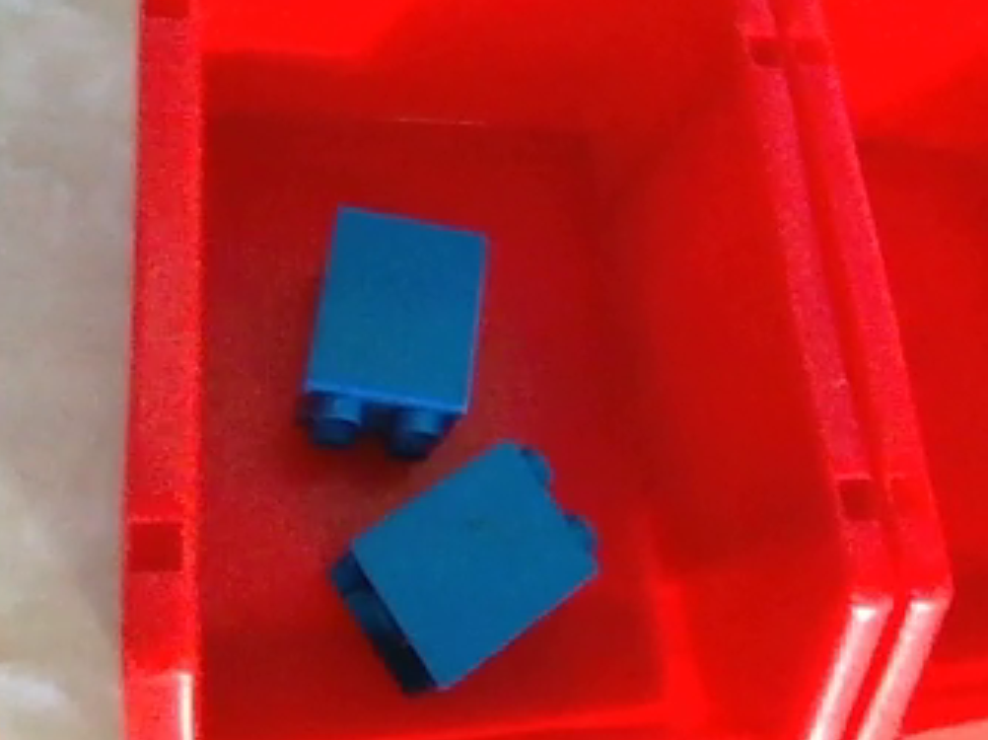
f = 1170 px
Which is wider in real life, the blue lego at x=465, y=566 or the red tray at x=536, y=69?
red tray

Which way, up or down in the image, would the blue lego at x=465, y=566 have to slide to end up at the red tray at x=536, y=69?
up

